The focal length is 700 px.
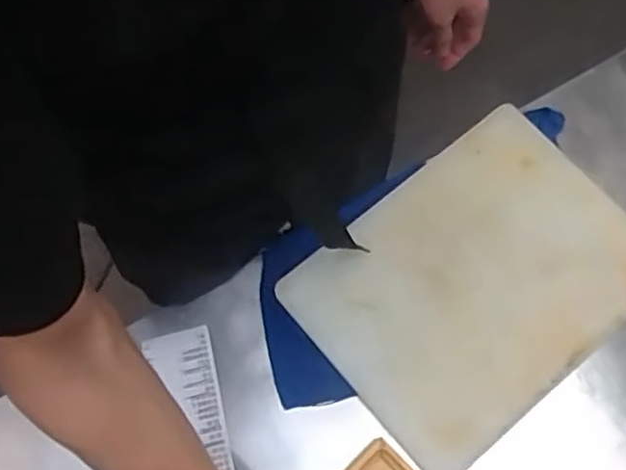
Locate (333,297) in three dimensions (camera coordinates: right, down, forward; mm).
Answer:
(24, 72, 799)

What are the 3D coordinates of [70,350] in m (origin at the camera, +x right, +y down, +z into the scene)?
(-0.157, 0.075, 0.451)

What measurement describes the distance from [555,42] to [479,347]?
137.7 centimetres

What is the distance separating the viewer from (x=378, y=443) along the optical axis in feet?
2.449

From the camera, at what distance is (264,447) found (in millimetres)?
755

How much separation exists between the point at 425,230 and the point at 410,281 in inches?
2.66

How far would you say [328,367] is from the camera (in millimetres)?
786

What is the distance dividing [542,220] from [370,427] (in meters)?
0.326

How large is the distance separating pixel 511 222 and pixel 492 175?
0.063 m

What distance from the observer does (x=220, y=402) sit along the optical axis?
0.772m

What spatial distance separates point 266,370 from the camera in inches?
31.25

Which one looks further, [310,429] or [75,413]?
[310,429]

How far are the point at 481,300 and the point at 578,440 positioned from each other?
0.656 ft

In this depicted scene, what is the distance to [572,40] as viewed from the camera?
1904 mm

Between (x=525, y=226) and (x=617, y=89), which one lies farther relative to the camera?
(x=617, y=89)

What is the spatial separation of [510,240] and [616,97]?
0.266m

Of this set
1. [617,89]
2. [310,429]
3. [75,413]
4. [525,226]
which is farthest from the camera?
[617,89]

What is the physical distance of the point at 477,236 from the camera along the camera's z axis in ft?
2.772

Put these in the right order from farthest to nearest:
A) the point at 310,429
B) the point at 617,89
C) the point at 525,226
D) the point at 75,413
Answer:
the point at 617,89, the point at 525,226, the point at 310,429, the point at 75,413

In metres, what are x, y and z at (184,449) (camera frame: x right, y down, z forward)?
(-0.093, 0.156, 0.503)

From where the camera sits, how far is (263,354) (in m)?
0.801

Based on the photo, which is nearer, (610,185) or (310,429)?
(310,429)

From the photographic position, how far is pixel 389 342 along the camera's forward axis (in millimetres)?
789
